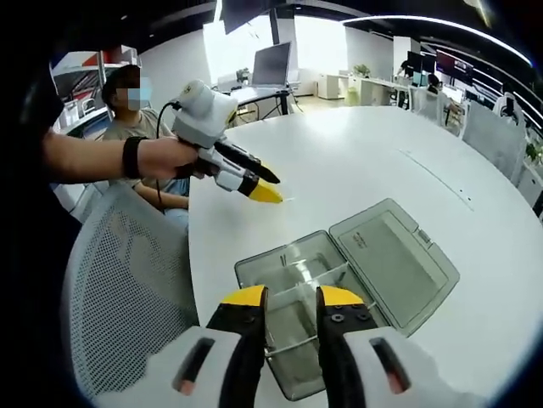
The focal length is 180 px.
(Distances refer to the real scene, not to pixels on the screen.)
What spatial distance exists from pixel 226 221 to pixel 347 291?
0.822ft

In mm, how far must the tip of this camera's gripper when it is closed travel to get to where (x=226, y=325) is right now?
74

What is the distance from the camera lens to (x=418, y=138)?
1.672 ft

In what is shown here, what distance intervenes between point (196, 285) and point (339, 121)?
69.3 centimetres

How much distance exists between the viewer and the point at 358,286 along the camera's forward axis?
16.4cm

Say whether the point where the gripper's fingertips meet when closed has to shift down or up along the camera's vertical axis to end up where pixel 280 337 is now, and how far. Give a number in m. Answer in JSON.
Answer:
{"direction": "down", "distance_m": 0.093}

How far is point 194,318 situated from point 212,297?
54 mm

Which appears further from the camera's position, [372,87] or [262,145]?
[372,87]

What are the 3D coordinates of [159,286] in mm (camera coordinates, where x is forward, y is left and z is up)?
(186, 175, -112)

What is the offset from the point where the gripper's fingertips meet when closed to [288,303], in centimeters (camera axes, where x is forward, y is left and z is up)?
(5.9, 0.8, -5.7)

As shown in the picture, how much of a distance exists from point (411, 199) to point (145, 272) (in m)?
0.473

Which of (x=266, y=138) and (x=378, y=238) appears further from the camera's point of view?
(x=266, y=138)

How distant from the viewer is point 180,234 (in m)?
0.279

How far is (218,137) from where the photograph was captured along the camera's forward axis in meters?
0.197

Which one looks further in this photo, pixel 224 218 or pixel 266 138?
pixel 266 138

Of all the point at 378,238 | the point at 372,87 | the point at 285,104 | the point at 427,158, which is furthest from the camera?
the point at 372,87

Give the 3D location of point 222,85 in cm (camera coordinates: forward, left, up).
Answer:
(192.4, 85.3, 165.6)

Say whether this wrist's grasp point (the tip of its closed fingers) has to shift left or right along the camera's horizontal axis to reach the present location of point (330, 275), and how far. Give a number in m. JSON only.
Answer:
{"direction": "right", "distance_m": 0.036}

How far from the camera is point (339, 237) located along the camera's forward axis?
0.709ft

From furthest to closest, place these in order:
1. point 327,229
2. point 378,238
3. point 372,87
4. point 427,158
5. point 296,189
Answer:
point 372,87 > point 427,158 > point 296,189 > point 327,229 > point 378,238

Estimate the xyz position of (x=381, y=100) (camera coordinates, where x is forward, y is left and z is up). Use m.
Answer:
(3.110, -2.188, 2.408)

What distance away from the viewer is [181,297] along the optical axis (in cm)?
20.7

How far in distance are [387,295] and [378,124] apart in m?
0.669

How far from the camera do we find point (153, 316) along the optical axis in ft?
0.486

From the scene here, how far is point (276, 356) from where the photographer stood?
146 millimetres

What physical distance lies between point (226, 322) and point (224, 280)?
0.173 meters

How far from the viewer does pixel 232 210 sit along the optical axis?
320mm
